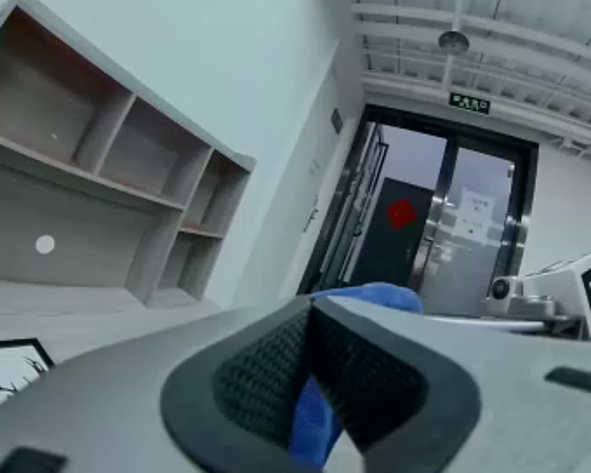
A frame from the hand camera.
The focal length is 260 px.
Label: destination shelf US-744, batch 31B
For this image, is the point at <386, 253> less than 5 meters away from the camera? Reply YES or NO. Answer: YES
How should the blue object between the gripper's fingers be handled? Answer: Hold it with a gentle, steady grip so it doesn't slip or get crushed.
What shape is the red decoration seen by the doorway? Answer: It is a diamond, like a square turned on its corner.
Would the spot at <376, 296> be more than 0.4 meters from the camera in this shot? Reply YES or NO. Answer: NO
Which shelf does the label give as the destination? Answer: US-744
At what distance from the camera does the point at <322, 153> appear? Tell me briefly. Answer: 1.90 meters from the camera.
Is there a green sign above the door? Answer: Yes, there is.
